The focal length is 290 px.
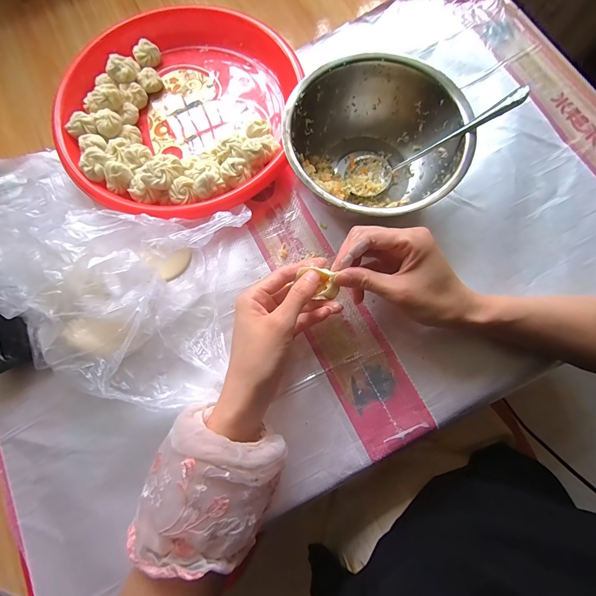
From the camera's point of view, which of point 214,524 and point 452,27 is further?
point 452,27

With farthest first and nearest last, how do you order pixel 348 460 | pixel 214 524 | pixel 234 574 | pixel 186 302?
pixel 234 574
pixel 186 302
pixel 348 460
pixel 214 524

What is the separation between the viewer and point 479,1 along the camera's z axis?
0.423m

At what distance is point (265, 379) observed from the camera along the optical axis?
0.232 m

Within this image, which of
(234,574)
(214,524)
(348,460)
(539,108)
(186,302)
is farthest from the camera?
(234,574)

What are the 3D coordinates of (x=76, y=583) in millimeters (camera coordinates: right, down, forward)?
(-202, 260, 268)

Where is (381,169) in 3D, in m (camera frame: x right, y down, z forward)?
(0.101, -0.154, 0.353)

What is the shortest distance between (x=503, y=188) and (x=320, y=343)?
27.9cm

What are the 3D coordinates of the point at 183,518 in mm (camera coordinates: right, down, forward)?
(-79, 152, 203)

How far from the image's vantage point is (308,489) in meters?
0.281

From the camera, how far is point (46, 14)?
1.439 feet

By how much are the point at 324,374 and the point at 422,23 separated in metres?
0.508

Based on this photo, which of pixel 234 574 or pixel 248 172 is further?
pixel 234 574

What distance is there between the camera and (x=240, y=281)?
331 mm

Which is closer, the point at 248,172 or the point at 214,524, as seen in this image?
the point at 214,524

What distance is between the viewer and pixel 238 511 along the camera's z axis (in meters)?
0.212

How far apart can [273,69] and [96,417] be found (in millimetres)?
458

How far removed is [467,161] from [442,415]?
0.247 meters

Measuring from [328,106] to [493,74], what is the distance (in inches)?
9.30

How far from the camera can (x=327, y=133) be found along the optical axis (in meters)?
0.367

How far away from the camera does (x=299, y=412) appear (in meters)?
0.296

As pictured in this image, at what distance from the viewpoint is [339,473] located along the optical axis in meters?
0.284

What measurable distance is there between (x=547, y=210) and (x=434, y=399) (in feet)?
0.849
